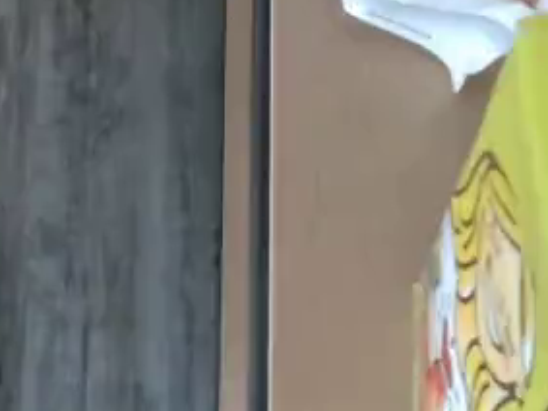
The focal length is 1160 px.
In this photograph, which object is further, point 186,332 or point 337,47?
point 186,332

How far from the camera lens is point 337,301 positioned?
27.0 centimetres

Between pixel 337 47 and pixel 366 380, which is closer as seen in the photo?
pixel 366 380

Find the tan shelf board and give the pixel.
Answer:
(341, 270)

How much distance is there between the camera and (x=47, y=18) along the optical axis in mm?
1062

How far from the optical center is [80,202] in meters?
1.017

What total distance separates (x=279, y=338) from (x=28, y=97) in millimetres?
811

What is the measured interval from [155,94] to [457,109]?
78.2 cm

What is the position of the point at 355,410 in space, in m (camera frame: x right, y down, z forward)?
(0.018, 0.046, 0.263)

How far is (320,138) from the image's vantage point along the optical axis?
0.281 meters

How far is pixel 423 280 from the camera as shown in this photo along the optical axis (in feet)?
0.823

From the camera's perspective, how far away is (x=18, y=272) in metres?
0.998

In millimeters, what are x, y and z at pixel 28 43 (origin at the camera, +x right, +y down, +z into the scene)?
(-214, -142, 1054)

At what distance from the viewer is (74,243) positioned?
3.304ft

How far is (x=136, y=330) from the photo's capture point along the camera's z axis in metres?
0.990

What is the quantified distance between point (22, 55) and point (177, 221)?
201 millimetres

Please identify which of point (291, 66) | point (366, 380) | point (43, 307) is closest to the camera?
point (366, 380)

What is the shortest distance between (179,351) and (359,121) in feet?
2.381
